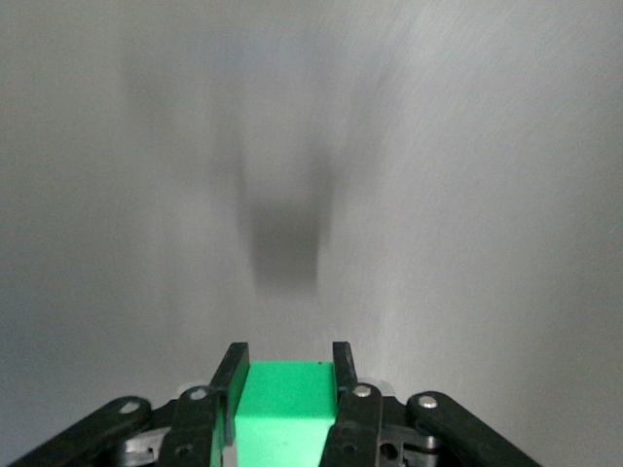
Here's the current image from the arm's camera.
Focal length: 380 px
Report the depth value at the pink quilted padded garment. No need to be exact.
not in the image
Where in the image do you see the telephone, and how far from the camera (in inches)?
no telephone in this image
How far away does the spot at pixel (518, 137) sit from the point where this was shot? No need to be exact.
8 inches
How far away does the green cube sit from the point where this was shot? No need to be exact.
5 inches
